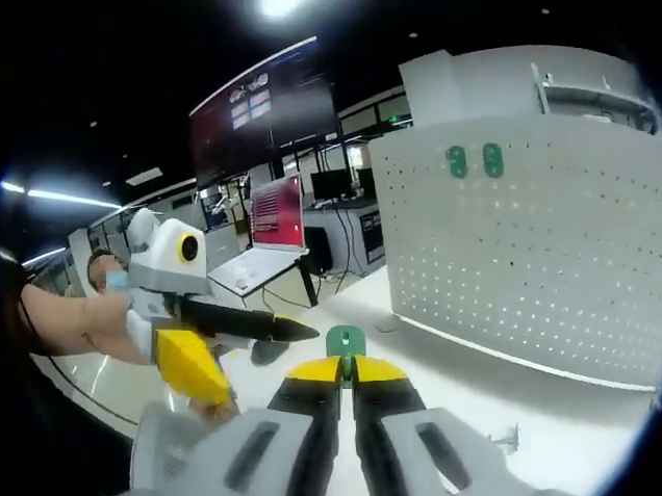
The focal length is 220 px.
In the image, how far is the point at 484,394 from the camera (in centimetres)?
21.3

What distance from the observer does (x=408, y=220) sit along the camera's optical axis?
355 mm

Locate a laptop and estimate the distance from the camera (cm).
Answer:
[266, 222], 79.7 cm

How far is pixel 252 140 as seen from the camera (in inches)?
23.37

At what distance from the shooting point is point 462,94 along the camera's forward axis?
69.83 inches

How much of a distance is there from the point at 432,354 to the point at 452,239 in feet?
0.685

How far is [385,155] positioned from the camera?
34.2 cm

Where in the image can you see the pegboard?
[518,248]

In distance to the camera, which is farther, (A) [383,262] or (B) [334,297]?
(A) [383,262]

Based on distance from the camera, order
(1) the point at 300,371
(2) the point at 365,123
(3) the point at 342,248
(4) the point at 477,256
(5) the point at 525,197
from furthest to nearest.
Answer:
1. (2) the point at 365,123
2. (3) the point at 342,248
3. (4) the point at 477,256
4. (5) the point at 525,197
5. (1) the point at 300,371

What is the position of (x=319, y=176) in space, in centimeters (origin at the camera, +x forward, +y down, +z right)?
(282.0, -95.4, -16.5)

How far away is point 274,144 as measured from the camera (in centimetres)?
57.3

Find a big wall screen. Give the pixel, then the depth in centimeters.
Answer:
(263, 102), 53.4 centimeters

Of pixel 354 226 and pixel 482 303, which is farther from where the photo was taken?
pixel 354 226

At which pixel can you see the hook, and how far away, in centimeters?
(345, 341), 13.1 centimeters

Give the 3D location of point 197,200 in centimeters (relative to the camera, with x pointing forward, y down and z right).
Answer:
(498.2, -128.2, -356.7)

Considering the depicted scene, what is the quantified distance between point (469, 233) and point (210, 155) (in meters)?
0.821

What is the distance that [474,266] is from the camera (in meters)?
0.276

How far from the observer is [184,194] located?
4.761m

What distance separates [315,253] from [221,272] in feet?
6.459

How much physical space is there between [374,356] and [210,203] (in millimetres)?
5440
